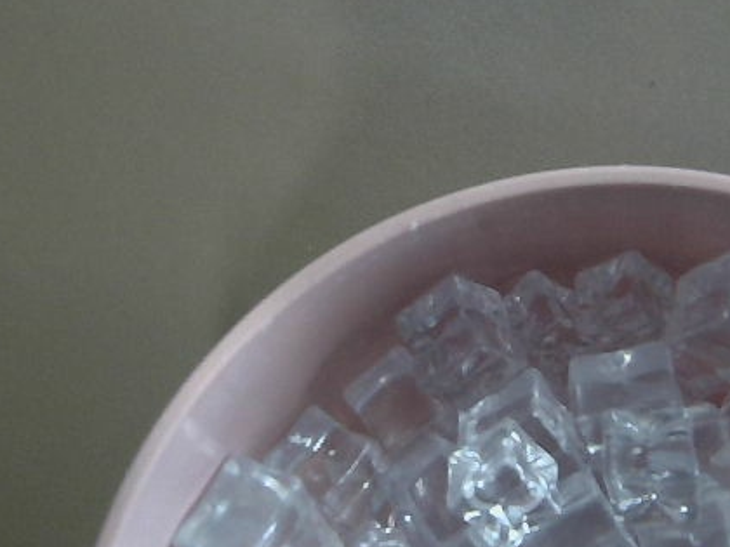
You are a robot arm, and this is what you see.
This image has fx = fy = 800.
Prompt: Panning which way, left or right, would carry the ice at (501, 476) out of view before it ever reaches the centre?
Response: left

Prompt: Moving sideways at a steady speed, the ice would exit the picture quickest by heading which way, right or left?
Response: right

